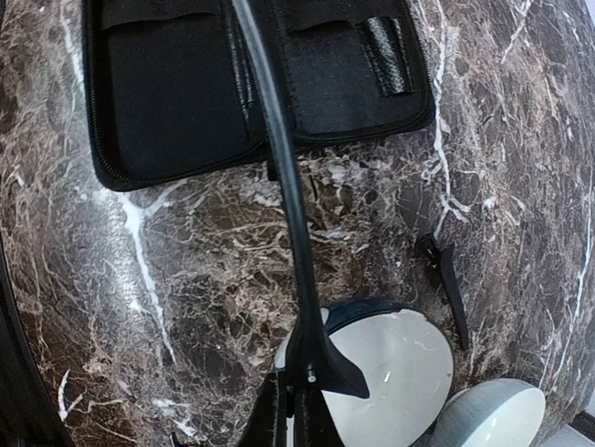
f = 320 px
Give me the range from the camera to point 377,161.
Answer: 8.2 inches
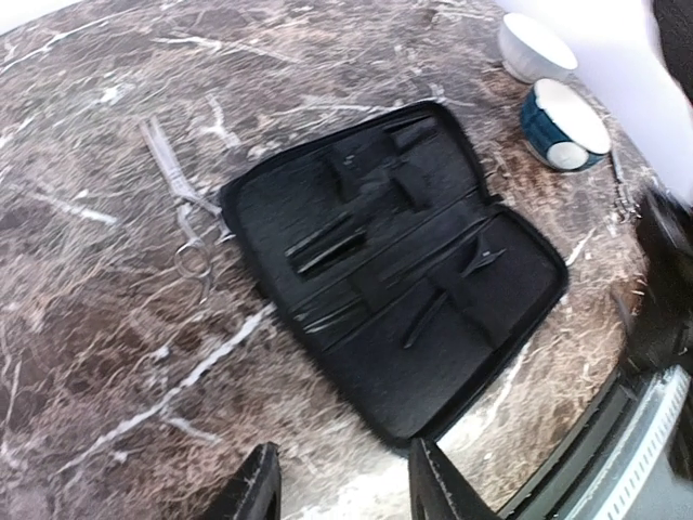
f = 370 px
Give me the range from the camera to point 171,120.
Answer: 11.0 inches
